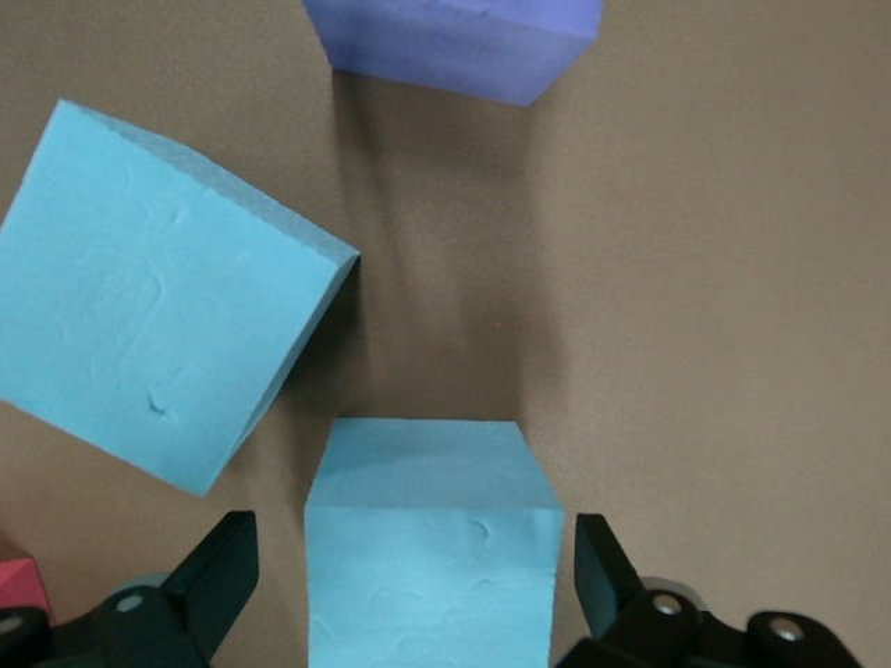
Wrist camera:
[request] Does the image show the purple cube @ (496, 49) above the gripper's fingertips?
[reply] Yes.
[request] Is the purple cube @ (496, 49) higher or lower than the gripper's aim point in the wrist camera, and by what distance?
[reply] 131 millimeters up.
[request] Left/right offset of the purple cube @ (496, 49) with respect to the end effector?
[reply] 21 millimeters right.
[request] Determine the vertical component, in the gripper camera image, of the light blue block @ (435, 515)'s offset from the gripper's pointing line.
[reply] 25 millimeters up.
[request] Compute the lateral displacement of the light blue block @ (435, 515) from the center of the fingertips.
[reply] 7 millimeters right.
